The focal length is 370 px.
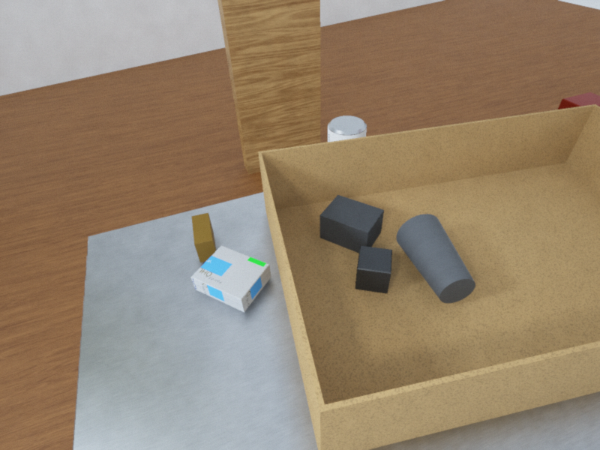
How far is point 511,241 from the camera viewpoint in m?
0.578

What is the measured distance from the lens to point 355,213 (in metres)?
0.566

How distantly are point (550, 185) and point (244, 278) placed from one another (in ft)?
1.896

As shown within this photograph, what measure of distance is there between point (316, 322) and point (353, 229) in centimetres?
14.7

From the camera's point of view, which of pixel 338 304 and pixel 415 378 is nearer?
pixel 415 378

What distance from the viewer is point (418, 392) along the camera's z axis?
30.2 cm

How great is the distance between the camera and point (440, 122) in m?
2.316

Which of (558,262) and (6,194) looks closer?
(558,262)

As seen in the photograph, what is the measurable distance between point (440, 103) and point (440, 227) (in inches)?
90.03

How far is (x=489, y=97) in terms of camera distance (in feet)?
8.379

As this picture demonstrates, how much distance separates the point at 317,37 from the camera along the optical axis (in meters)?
1.650

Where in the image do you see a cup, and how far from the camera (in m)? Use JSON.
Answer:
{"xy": [436, 257], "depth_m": 0.481}

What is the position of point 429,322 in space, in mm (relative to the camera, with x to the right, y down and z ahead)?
(166, 125, 475)

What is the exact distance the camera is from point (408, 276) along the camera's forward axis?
0.533 metres

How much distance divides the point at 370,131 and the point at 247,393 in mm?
2054

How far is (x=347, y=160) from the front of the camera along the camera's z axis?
2.035ft

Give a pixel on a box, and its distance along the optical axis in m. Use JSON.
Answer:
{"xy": [350, 223], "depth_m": 0.548}

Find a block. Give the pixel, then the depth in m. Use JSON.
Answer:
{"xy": [203, 236], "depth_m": 0.558}

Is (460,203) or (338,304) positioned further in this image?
(460,203)

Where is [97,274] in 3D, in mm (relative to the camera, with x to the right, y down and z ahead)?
(-306, 76, 563)
